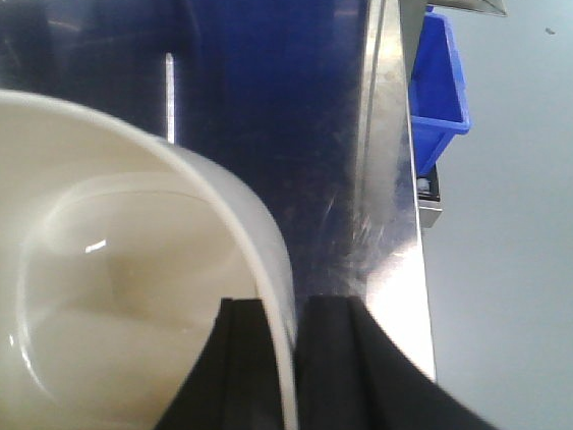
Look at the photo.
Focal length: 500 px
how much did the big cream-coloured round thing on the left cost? i can't tell its price from a photo.
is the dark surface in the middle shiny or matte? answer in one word shiny
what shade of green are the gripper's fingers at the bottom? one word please black
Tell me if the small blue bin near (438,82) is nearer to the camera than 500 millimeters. Nope
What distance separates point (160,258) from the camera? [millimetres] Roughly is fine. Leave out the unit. 168
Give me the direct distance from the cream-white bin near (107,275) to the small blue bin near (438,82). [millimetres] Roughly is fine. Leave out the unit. 1090
